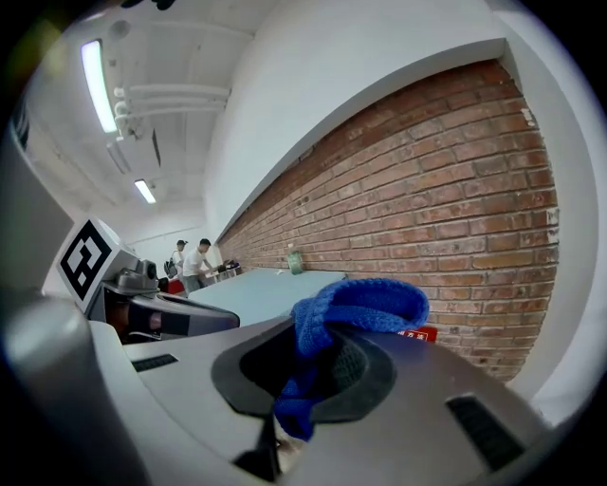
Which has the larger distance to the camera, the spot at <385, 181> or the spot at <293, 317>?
Of the spot at <385, 181> and the spot at <293, 317>, the more distant from the viewpoint is the spot at <385, 181>.
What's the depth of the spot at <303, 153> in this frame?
The estimated depth of the spot at <303, 153> from the camera is 689 millimetres.
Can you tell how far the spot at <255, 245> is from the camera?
The depth of the spot at <255, 245> is 1579 millimetres.
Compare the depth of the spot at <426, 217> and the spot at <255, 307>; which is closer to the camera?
Looking at the spot at <426, 217> and the spot at <255, 307>, what sits nearer the lens is the spot at <426, 217>.
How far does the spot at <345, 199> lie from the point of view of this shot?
The spot at <345, 199> appears at a camera distance of 643 millimetres.
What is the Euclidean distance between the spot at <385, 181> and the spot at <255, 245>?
distance from the spot at <385, 181> to the spot at <255, 245> is roughly 1427 millimetres
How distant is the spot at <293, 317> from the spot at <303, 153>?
Taking depth into account, the spot at <303, 153> and the spot at <293, 317> are 801 millimetres apart.
